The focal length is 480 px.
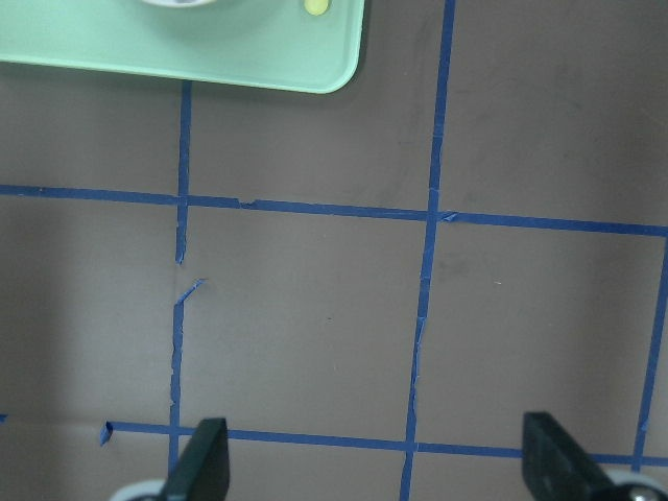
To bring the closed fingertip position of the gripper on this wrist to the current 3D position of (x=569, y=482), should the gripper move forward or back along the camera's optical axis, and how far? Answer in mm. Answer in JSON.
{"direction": "back", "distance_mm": 44}

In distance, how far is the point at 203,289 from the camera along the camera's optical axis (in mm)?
481

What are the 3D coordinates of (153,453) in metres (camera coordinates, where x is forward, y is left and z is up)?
(0.502, 0.188, -0.209)

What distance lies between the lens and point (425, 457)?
50.0 centimetres

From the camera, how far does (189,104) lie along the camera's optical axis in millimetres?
460

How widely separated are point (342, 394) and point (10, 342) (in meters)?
0.341

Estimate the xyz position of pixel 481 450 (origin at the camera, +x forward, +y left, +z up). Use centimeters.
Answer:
(49.8, -15.1, -20.4)

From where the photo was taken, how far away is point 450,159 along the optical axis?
0.463 m

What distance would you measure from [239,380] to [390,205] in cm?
23.3

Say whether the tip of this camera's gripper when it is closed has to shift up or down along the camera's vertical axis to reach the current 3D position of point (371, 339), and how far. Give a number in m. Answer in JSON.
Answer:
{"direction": "down", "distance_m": 0.030}

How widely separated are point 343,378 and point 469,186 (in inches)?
8.93

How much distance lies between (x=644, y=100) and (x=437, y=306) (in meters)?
0.274

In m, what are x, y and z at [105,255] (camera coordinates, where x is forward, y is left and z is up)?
(0.478, 0.226, -0.003)

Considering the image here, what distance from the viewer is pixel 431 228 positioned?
1.545 ft

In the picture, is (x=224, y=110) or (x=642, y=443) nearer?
(x=224, y=110)

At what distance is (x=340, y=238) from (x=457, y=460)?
0.854ft

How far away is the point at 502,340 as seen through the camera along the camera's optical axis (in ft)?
1.587

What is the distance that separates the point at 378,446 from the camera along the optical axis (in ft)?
1.636

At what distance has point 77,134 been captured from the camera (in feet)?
1.524

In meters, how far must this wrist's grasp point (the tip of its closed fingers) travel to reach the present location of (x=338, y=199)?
0.327

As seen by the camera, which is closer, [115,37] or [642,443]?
[115,37]

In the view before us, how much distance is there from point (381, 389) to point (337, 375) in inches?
1.85

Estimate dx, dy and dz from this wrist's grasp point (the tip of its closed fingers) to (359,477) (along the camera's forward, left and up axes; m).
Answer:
(0.343, -0.013, -0.176)

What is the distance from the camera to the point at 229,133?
18.21 inches

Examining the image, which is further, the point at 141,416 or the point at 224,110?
the point at 141,416
